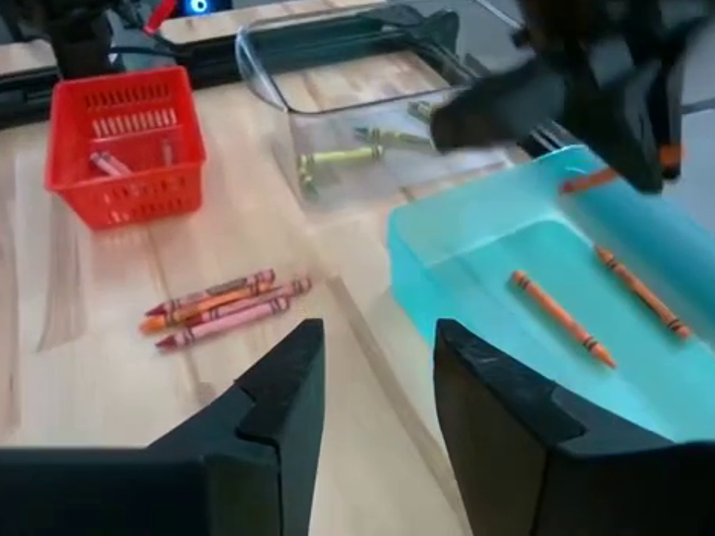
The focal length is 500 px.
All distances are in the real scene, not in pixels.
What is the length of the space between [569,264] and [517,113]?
0.723ft

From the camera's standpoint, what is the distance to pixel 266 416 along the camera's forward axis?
6.4 centimetres

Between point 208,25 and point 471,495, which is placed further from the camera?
point 208,25

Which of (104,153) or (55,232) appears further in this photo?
(104,153)

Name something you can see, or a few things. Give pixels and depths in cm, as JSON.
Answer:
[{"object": "red basket", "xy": [130, 145], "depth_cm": 45.4}]

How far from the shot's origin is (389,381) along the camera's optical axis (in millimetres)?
316

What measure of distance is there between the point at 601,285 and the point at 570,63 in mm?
204

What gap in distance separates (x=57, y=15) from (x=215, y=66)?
0.158 metres

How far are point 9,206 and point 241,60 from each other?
230mm

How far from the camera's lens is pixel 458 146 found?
0.216m

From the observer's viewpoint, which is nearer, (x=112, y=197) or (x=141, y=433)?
(x=141, y=433)

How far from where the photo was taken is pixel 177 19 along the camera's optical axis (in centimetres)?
64.3

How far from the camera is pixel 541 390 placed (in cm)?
7.5

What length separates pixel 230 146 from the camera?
0.467 m

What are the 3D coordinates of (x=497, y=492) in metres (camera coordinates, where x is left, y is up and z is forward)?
(-0.021, -0.034, 0.075)

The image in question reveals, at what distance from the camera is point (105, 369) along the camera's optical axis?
0.310m

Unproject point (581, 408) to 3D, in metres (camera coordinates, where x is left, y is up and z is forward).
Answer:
(-0.031, -0.019, 0.069)

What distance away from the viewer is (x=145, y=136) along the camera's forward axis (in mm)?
463
